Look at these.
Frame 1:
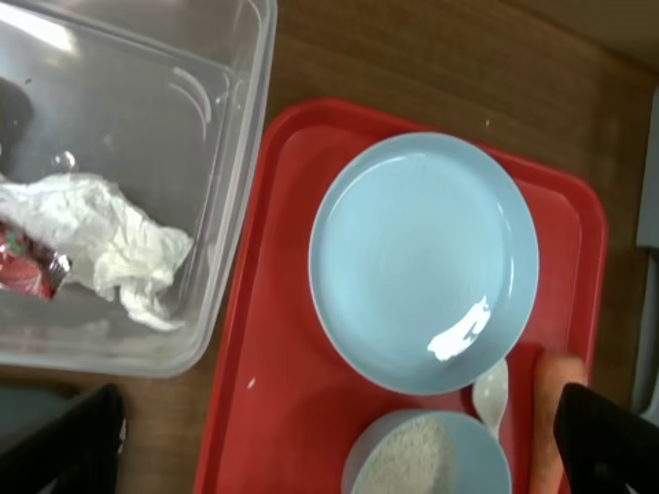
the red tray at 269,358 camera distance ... 0.300m.
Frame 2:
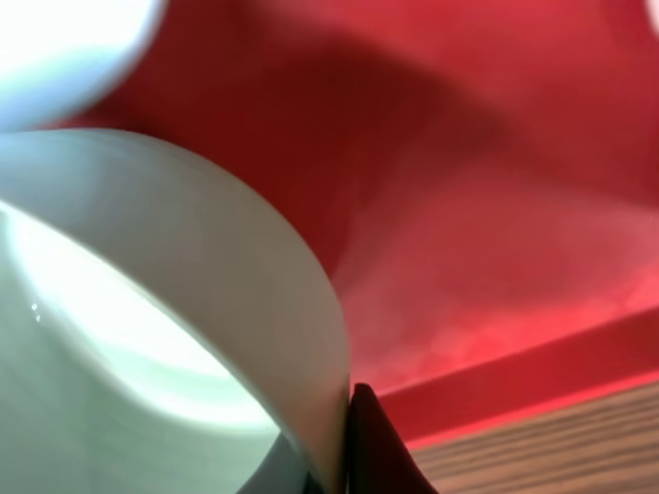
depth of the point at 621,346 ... 0.136m.
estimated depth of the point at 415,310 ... 0.140m.
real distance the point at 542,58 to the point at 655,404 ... 0.144m.
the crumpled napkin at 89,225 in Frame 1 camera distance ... 0.242m.
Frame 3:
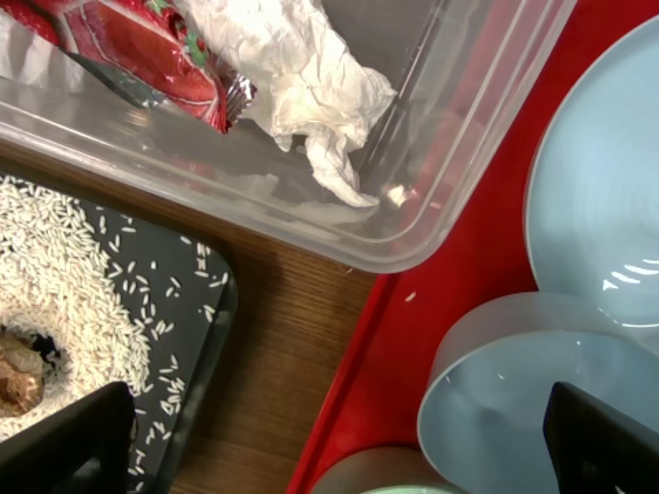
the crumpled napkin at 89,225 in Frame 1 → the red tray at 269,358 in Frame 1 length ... 0.136m.
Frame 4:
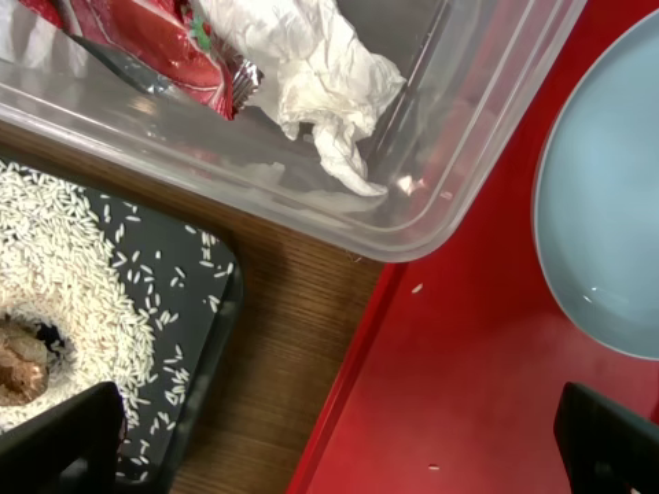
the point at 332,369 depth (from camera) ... 0.253m.
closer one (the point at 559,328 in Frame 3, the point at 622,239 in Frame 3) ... The point at 559,328 in Frame 3.
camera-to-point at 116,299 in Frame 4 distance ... 0.231m.
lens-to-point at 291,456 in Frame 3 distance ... 0.267m.
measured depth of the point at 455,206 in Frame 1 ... 0.339m.
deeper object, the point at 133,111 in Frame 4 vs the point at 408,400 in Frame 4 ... The point at 408,400 in Frame 4.
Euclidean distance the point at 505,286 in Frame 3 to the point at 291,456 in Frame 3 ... 0.161m.
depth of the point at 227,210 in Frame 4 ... 0.227m.
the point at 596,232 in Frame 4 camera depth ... 0.234m.
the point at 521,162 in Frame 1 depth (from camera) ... 0.351m.
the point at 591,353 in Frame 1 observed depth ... 0.363m.
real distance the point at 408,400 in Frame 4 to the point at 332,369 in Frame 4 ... 0.048m.
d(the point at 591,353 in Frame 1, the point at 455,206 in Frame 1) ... 0.173m.
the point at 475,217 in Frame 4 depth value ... 0.231m.
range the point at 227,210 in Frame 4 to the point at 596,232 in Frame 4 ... 0.196m.
